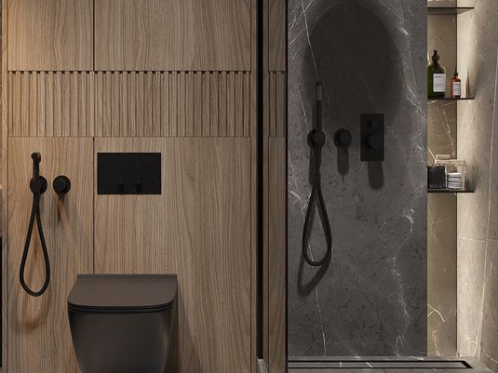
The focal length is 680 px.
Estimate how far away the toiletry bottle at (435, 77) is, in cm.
271.1
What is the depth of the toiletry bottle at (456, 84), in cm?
269.7
